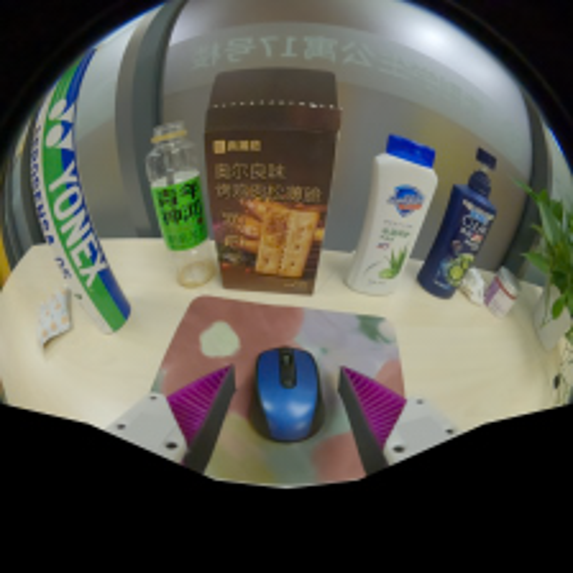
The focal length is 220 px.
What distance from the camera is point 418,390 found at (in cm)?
19.1

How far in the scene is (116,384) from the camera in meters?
0.174

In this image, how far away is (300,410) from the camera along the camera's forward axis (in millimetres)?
148

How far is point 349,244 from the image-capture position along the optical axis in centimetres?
47.2

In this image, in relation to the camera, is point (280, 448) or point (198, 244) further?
point (198, 244)

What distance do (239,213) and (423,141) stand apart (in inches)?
14.57

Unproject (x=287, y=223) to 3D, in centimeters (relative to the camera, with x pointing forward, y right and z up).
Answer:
(21.7, 0.1, 6.2)

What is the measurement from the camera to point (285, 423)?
143mm

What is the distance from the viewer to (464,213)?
20.2 cm

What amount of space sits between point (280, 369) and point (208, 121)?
22.3 cm

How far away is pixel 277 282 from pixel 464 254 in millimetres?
260

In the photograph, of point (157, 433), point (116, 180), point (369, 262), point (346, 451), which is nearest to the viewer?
point (157, 433)

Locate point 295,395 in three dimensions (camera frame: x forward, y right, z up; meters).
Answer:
(0.156, 0.006, -0.083)

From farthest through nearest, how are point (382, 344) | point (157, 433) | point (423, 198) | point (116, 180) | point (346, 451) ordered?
point (116, 180)
point (382, 344)
point (423, 198)
point (346, 451)
point (157, 433)

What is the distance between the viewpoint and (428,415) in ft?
0.251

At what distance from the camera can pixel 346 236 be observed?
461 mm

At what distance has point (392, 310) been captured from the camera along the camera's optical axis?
10.79 inches

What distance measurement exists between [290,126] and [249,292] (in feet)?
0.661

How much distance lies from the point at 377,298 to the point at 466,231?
0.160m

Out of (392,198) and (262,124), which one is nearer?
(262,124)

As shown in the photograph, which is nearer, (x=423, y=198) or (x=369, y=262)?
(x=423, y=198)

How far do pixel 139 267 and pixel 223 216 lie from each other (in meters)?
0.219

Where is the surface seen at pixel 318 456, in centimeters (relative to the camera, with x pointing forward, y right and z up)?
(14.6, 2.7, -14.5)
